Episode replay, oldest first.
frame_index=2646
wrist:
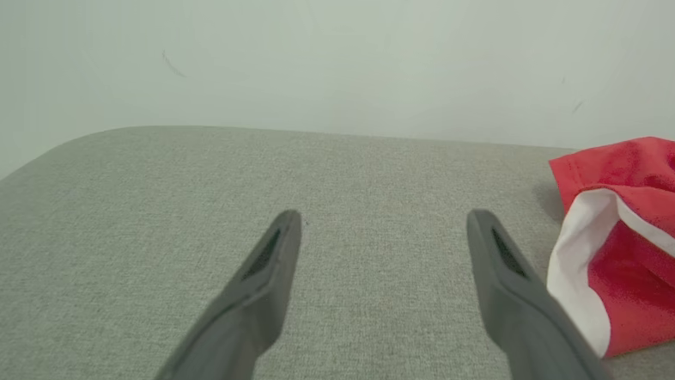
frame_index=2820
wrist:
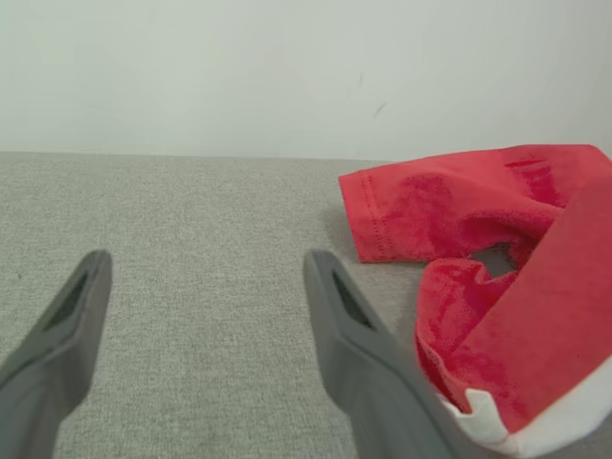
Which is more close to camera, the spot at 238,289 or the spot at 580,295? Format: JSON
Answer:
{"answer": "spot at 580,295"}
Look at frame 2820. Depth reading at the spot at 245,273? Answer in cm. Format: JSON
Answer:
{"answer_cm": 24.9}
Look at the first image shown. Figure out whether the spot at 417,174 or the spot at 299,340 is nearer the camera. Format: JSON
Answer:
{"answer": "spot at 299,340"}
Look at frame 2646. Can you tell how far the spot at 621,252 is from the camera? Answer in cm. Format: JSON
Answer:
{"answer_cm": 21.3}
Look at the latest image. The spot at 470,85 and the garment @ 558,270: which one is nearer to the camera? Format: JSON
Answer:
{"answer": "garment @ 558,270"}
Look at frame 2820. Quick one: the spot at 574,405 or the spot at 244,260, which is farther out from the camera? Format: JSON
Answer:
{"answer": "spot at 244,260"}
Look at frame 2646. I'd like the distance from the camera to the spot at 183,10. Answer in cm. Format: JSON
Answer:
{"answer_cm": 53.7}
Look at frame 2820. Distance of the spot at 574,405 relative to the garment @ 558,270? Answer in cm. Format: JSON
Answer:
{"answer_cm": 5.1}
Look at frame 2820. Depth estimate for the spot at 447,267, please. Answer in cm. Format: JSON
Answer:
{"answer_cm": 26.4}
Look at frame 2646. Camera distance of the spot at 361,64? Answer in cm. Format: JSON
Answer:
{"answer_cm": 54.9}
